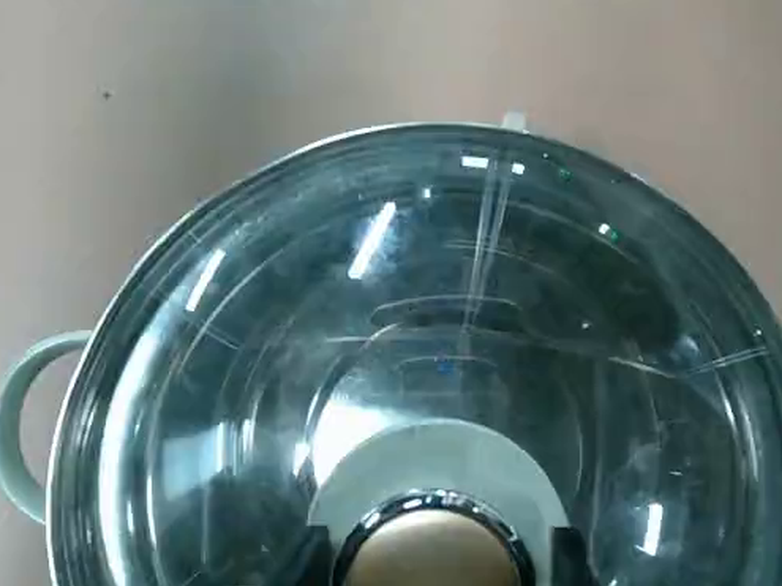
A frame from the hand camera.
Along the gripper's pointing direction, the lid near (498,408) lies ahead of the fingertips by 2.4 in.
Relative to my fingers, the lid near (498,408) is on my right.
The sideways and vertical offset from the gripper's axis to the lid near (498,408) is 0.6 in to the right and 1.0 in up.
